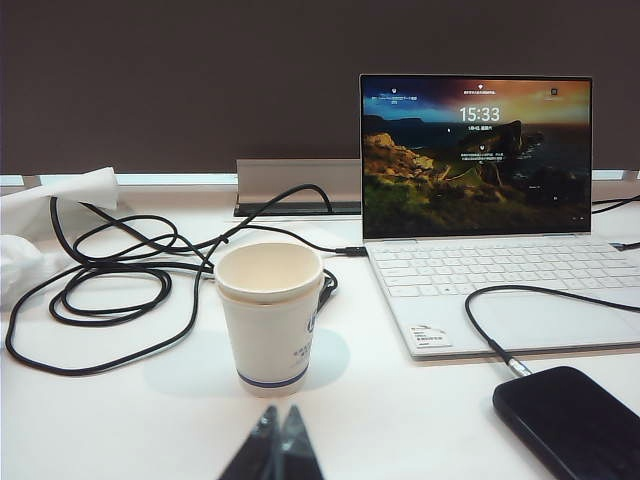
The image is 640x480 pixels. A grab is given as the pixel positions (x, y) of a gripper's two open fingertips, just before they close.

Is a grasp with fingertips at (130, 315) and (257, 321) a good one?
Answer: No

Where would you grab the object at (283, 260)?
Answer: [[205, 304], [334, 297]]

